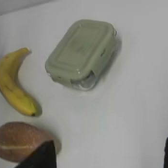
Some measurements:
Tell me which way, left or right, the TCP should go for the bread at (16, 140).
left
Of the lunch box at (81, 50) and the banana at (11, 87), which do my fingertips lie closer to?
the lunch box
The bread at (16, 140) — depth (cm)?
36.9 centimeters
